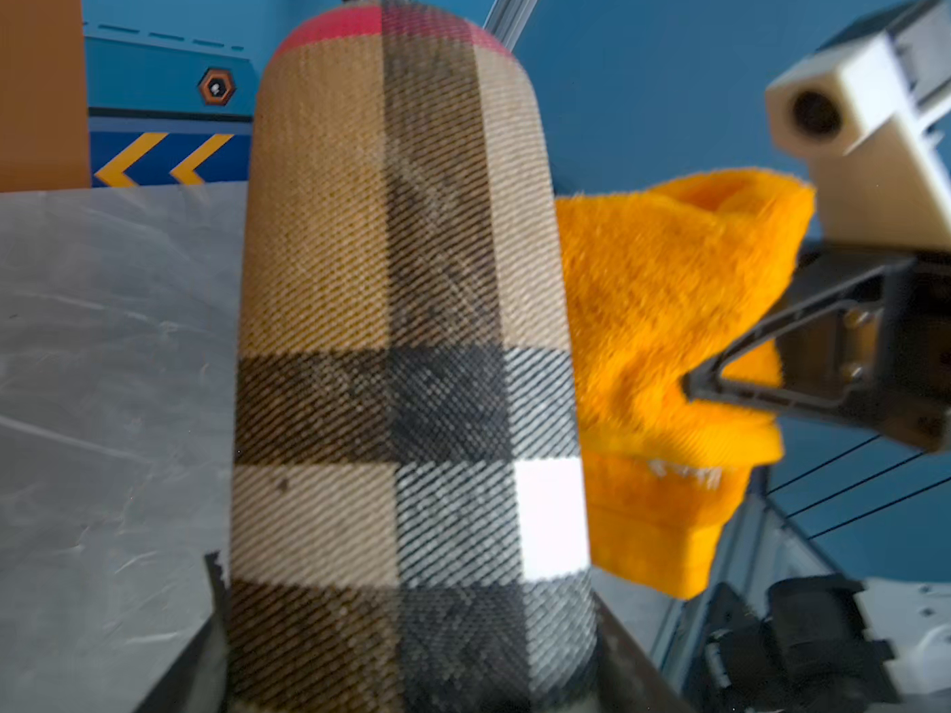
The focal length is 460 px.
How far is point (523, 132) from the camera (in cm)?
9.2
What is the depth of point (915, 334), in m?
0.177
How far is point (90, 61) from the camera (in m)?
0.439
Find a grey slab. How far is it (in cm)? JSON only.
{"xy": [4, 336], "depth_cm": 37.1}
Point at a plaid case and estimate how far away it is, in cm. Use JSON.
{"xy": [412, 616], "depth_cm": 6.3}
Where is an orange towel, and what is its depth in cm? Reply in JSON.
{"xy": [680, 257], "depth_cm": 15.9}
